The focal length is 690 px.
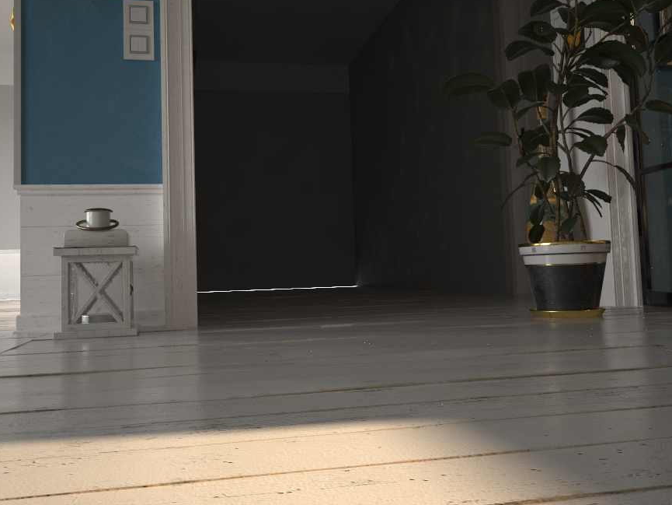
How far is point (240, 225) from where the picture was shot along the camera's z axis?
29.3 ft

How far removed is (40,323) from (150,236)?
1.79 ft

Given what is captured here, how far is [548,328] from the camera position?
227 centimetres

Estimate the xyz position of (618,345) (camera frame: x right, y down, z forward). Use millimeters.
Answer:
(709, 231, 1740)

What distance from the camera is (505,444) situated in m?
0.82

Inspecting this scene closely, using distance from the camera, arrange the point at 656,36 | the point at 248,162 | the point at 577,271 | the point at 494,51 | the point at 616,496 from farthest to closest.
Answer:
the point at 248,162 → the point at 494,51 → the point at 656,36 → the point at 577,271 → the point at 616,496

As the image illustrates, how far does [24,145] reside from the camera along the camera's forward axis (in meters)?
2.77

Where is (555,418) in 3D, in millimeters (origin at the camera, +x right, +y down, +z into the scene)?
(301, 226, 954)

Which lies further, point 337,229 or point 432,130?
point 337,229

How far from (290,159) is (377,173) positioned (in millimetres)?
1558

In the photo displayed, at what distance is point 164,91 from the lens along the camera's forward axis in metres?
2.84

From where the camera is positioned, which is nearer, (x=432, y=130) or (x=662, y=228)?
(x=662, y=228)

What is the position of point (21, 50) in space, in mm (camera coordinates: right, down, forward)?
(-1289, -824, 2774)

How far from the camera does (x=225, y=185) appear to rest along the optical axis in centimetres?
890

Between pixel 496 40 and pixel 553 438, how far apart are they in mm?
4563

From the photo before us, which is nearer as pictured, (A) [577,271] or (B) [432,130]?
(A) [577,271]

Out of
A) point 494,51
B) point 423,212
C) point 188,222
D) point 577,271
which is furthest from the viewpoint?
point 423,212

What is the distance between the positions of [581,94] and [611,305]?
1174mm

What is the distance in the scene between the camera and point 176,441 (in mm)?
897

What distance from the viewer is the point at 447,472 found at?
0.72m

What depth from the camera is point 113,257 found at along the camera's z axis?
251cm

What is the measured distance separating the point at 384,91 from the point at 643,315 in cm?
539

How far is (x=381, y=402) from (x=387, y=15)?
7001 mm
